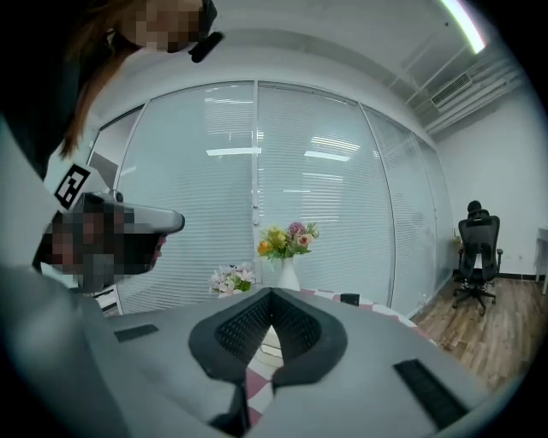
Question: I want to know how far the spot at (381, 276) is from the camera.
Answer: Maybe 79.1 cm.

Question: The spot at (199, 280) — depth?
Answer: That's 63.0 cm.

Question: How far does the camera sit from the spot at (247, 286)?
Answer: 43.9 cm from the camera.

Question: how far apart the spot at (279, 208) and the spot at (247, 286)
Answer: About 44.2 cm apart.

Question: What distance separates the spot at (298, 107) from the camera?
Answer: Roughly 83.4 cm from the viewpoint.

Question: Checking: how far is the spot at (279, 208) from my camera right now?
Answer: About 72.5 cm.

